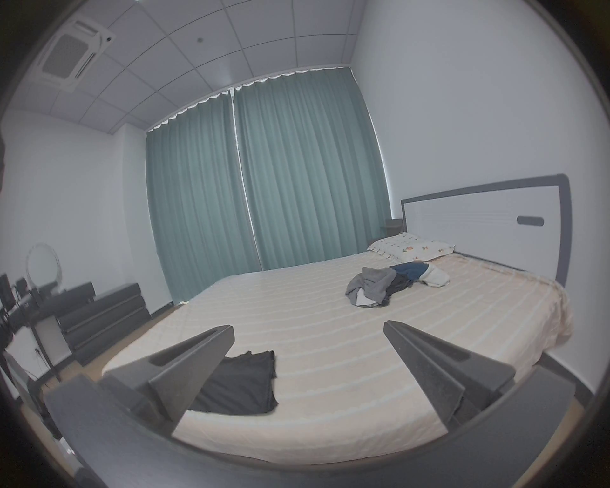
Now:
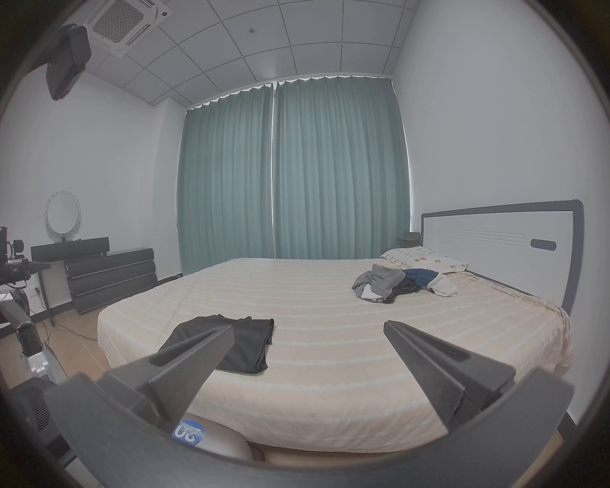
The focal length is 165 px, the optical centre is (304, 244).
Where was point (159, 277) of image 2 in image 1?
[151, 310]
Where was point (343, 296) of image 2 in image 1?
[339, 306]
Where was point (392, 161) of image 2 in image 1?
[363, 150]
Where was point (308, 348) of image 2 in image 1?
[314, 375]
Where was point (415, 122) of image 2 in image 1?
[380, 108]
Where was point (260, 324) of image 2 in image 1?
[261, 358]
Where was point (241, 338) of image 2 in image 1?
[246, 379]
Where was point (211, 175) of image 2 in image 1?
[182, 196]
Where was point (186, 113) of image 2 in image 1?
[146, 135]
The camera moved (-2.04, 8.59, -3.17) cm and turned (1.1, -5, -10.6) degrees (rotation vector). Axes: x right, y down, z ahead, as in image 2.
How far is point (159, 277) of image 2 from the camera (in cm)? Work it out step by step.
Match in image 1: (151, 310)
Lens distortion: too large to triangulate
Depth ≈ 187.7 cm
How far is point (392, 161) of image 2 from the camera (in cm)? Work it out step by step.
Match in image 1: (363, 150)
Lens distortion: too large to triangulate
Depth ≈ 173.8 cm
